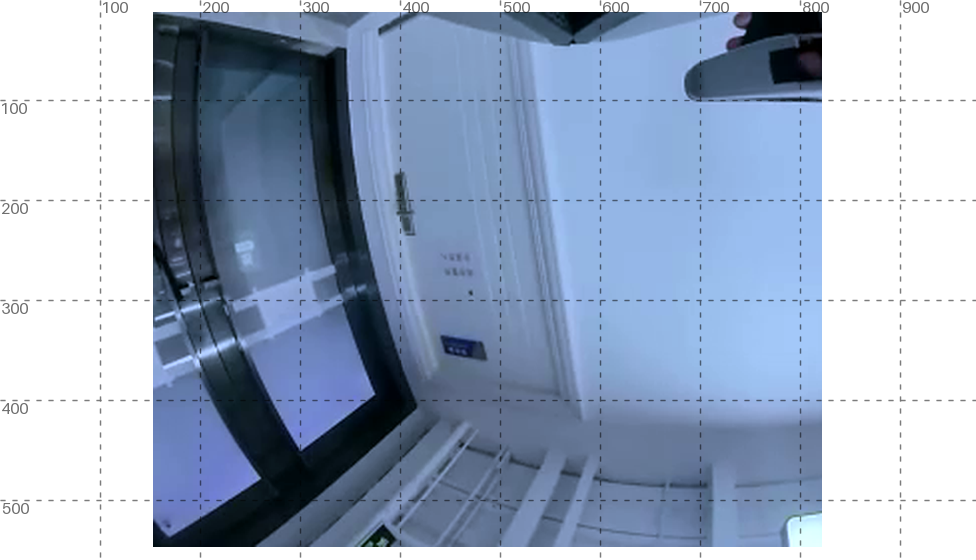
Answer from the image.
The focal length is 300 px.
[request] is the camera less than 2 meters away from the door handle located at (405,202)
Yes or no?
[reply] yes
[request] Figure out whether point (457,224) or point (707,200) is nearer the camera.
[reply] point (707,200)
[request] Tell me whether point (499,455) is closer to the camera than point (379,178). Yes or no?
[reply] no
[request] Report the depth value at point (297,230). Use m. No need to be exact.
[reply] 1.6 meters
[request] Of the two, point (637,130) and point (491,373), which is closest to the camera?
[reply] point (637,130)
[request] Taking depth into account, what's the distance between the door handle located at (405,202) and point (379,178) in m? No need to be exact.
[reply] 0.2 meters
